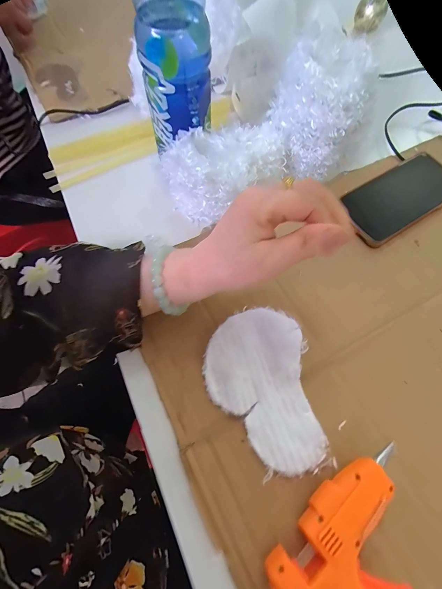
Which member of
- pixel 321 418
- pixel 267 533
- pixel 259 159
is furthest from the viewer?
pixel 259 159

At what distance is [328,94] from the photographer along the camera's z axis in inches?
11.80

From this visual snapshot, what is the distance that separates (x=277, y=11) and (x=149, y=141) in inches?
8.49

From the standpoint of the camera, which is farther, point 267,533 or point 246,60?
point 246,60

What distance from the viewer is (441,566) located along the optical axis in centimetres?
20.5

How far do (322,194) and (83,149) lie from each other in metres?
0.363

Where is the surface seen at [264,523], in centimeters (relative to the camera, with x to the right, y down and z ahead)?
(3.3, 17.8, 20.8)

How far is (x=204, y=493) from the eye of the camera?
0.219 m

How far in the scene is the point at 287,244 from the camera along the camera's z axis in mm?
180

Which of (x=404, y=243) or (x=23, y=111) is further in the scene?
(x=23, y=111)

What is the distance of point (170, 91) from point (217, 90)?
0.714 feet

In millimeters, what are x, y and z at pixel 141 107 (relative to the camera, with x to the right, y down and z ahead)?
(-123, -288, 412)

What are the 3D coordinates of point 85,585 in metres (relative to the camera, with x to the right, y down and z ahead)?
(-0.094, 0.202, 0.185)

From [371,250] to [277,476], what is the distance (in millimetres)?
260

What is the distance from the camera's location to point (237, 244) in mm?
189

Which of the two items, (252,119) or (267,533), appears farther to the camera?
(252,119)

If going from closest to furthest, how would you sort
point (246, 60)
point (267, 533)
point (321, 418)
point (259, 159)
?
1. point (267, 533)
2. point (321, 418)
3. point (259, 159)
4. point (246, 60)

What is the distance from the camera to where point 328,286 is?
297mm

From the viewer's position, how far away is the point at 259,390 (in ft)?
0.797

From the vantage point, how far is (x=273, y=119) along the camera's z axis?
337 millimetres

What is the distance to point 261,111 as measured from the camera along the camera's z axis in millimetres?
367

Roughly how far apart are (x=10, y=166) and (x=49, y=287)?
61.6 centimetres

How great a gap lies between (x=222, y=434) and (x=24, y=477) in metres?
0.141
